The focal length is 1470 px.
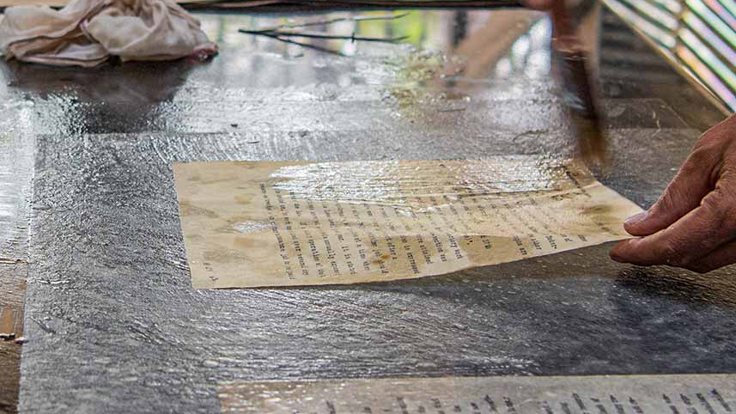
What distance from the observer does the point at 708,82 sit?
8.75 feet

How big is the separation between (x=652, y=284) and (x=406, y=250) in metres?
0.14

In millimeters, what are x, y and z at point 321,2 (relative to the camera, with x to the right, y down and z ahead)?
(-45, -198, 1415)

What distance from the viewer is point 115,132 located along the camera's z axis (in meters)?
1.05

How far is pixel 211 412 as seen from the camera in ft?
2.23

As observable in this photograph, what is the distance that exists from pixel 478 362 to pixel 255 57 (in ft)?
1.91

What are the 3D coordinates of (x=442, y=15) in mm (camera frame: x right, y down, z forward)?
(71, -183, 1400)

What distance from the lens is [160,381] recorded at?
704 millimetres

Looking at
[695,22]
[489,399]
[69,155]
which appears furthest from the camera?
[695,22]

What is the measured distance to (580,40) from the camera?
1268mm

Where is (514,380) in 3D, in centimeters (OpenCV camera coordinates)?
(7, 8, 72)

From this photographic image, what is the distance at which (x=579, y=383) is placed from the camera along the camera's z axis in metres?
0.72

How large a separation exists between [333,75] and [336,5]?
0.70ft

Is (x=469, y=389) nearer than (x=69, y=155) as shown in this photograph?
Yes

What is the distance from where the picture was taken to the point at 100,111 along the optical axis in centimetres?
110

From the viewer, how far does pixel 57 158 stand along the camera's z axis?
3.23ft

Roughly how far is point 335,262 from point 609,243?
0.17 m

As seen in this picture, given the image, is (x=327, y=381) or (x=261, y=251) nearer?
(x=327, y=381)

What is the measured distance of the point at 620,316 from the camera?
791 millimetres

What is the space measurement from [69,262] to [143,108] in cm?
31

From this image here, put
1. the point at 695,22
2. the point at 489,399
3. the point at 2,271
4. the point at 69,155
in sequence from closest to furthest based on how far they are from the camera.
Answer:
the point at 489,399 < the point at 2,271 < the point at 69,155 < the point at 695,22

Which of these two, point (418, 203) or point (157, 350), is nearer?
point (157, 350)

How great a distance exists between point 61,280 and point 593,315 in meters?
0.29
